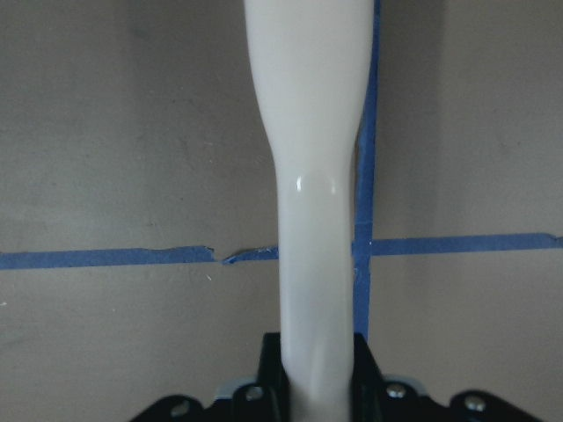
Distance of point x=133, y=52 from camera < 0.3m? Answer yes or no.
yes

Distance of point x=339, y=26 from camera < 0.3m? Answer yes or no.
yes

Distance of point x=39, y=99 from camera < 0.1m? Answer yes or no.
no

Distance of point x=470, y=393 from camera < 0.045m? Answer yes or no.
no

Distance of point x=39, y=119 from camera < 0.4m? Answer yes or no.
yes

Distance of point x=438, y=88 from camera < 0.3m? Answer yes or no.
yes

